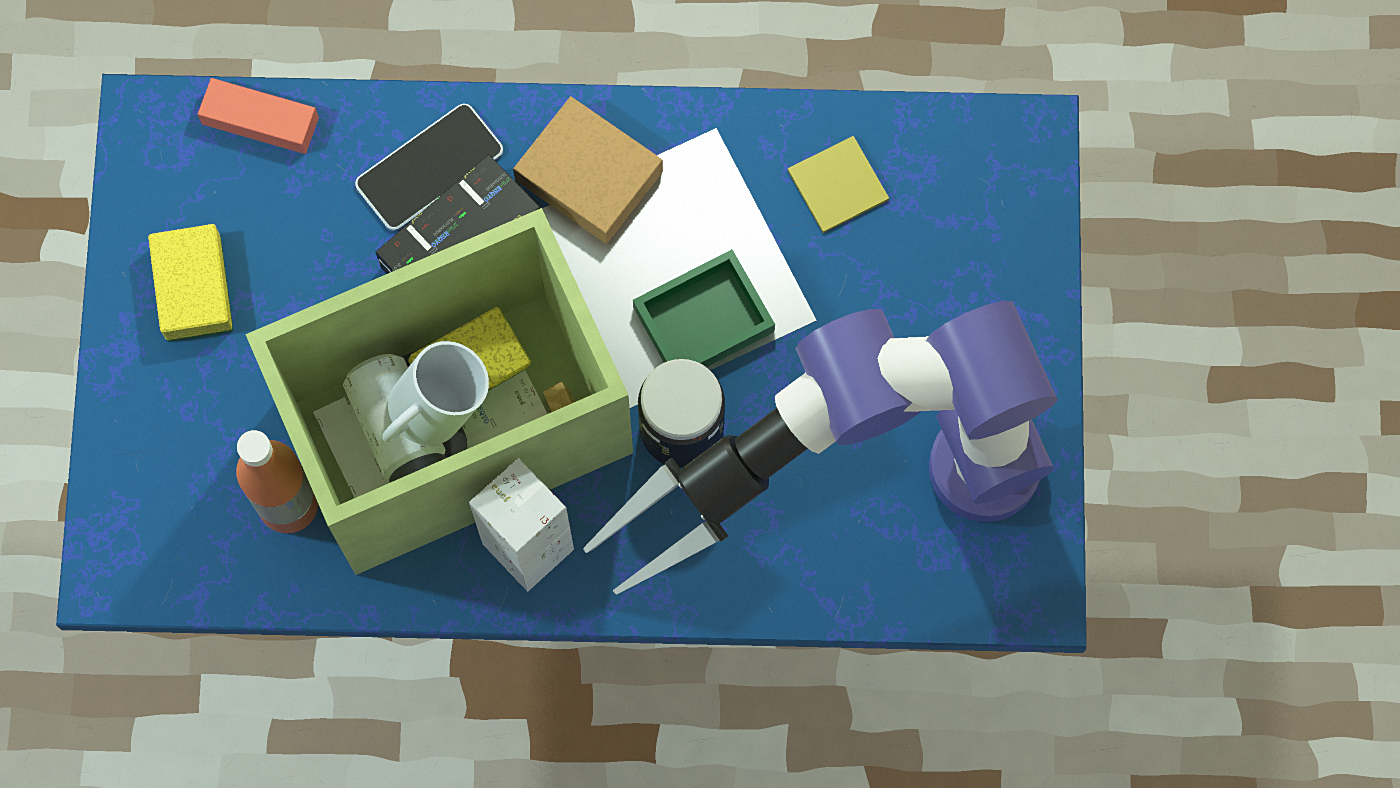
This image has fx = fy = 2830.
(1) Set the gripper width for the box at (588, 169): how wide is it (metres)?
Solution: 0.12
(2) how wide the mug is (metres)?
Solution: 0.07
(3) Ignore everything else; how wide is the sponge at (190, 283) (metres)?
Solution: 0.07
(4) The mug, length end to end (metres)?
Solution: 0.10
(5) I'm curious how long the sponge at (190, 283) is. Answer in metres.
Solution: 0.11
